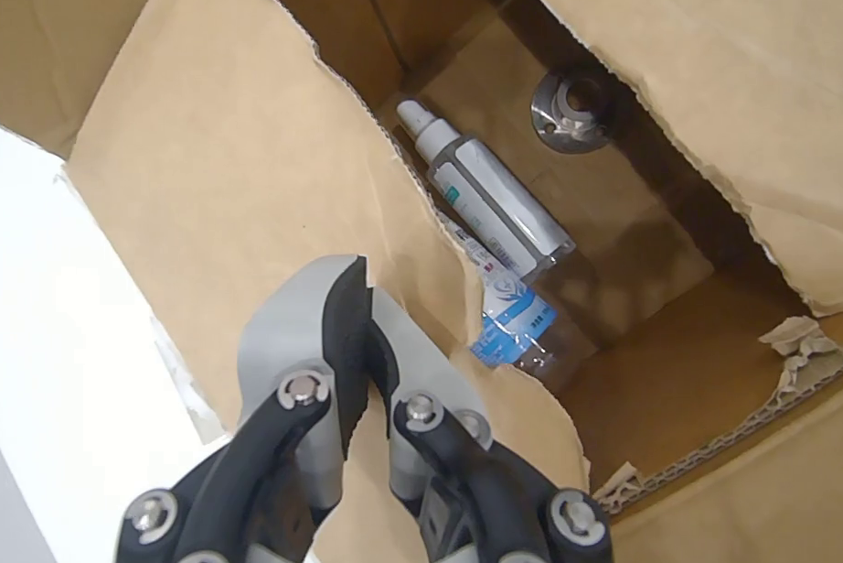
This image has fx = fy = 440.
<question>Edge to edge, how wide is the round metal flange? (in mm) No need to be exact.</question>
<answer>About 46 millimetres.</answer>
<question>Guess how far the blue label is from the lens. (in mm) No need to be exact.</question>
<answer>About 226 millimetres.</answer>
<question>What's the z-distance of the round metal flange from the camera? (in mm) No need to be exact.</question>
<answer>About 267 millimetres.</answer>
